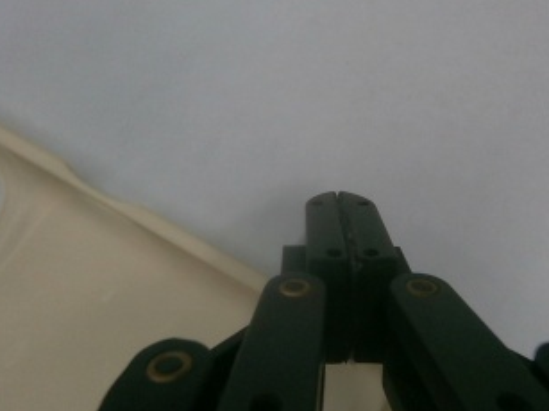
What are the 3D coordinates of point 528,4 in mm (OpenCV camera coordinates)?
(105, -84, 153)

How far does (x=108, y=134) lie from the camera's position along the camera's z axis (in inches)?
4.45

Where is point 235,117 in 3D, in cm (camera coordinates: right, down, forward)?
(-1.2, -2.7, 12.0)

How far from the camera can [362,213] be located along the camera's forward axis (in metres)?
0.089

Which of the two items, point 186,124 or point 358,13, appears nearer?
point 186,124

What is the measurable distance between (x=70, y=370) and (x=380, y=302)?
2.55 inches

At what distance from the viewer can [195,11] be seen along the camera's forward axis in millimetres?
129

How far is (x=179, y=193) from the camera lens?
0.111 m

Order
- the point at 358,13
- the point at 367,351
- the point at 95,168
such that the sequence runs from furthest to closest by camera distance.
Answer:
1. the point at 358,13
2. the point at 95,168
3. the point at 367,351

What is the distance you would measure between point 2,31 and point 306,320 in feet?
0.402

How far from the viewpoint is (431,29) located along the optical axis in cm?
14.1

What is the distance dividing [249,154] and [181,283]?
0.042 metres

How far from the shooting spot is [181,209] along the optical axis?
0.110 m

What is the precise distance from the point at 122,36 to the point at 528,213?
0.470 ft

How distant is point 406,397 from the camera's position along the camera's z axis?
6.7 centimetres

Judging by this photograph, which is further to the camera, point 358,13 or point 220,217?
point 358,13

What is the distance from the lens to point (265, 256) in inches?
4.29

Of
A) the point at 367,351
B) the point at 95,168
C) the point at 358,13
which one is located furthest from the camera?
the point at 358,13

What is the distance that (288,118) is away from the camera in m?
0.122

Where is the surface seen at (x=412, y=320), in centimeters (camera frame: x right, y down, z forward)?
(2.2, 1.9, 6.1)

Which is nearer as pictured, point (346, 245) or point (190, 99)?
point (346, 245)

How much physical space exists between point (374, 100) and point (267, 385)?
10.4 cm
